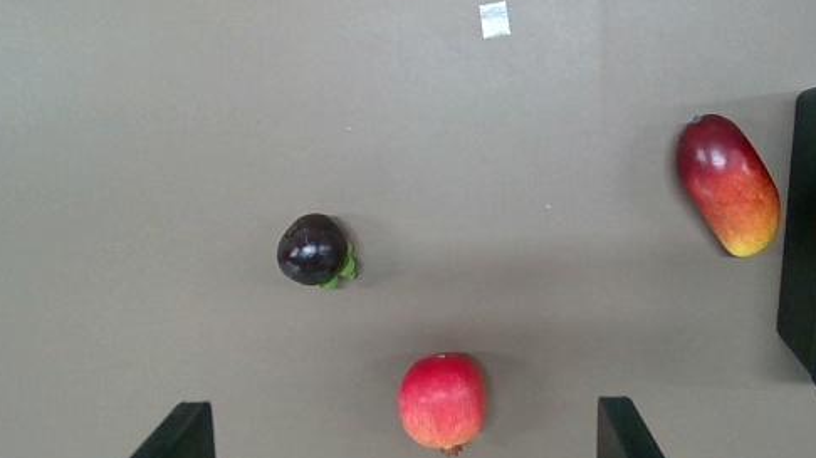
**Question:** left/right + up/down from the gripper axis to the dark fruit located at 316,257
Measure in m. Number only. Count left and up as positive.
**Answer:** 0.103, -0.047

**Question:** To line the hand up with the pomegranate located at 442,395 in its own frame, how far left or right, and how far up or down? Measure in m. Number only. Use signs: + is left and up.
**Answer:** -0.003, -0.158

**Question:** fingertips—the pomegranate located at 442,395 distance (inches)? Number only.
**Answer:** 15.5

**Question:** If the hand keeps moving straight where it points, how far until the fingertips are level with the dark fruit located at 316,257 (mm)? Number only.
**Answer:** 383

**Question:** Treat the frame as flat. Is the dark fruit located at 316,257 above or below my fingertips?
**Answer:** above

